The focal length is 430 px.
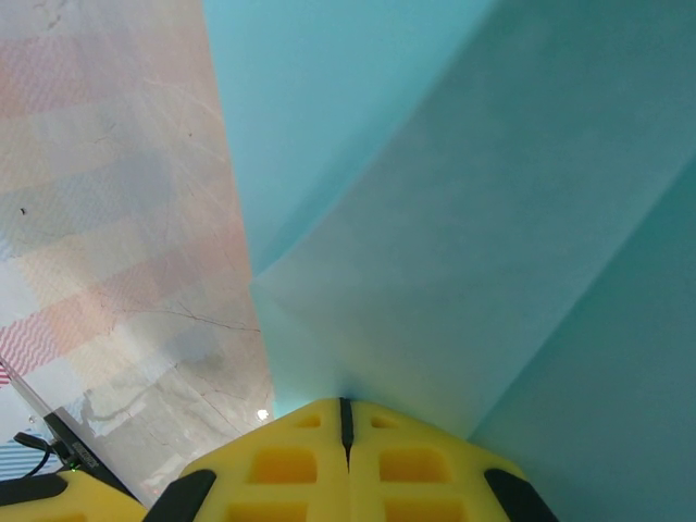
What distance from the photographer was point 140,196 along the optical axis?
0.11 metres

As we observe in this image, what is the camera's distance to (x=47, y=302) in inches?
9.45

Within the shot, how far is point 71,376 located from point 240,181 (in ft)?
0.95

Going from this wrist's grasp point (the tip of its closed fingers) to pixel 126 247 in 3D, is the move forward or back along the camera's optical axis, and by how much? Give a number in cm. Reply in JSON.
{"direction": "forward", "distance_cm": 3.9}

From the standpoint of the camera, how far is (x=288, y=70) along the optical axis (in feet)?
0.21

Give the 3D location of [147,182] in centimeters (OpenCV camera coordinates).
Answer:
(-4.9, -2.0, 10.6)

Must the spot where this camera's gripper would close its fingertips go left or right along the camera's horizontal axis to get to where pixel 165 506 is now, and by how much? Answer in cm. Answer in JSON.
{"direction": "left", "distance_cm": 2.5}

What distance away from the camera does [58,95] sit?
115 millimetres

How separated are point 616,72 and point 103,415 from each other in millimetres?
331

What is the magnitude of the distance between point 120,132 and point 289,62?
6.2 centimetres

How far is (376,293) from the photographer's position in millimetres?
73

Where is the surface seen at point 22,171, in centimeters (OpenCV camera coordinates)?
(-12.4, -3.5, 16.4)

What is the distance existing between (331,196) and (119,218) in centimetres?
8.6

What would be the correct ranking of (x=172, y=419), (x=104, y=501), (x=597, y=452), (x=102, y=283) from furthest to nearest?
(x=172, y=419) → (x=102, y=283) → (x=104, y=501) → (x=597, y=452)

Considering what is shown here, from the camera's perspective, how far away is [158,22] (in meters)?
0.08

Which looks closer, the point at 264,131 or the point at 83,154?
the point at 264,131

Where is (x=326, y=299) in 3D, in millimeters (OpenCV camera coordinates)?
(-3, 7, 81)

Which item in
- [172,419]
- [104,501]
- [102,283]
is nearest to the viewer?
[104,501]

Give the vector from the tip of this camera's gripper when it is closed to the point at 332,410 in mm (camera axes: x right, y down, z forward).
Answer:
(-4, -6, -9)

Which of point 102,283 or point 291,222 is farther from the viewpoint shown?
point 102,283

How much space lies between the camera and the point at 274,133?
7.1 centimetres

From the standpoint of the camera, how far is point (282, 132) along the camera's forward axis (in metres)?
0.07

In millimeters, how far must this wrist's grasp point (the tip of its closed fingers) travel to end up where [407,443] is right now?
24

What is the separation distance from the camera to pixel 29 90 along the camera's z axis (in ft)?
0.41

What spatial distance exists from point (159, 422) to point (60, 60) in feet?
0.52

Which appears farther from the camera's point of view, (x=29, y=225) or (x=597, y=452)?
(x=29, y=225)

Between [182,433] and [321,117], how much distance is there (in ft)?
0.56
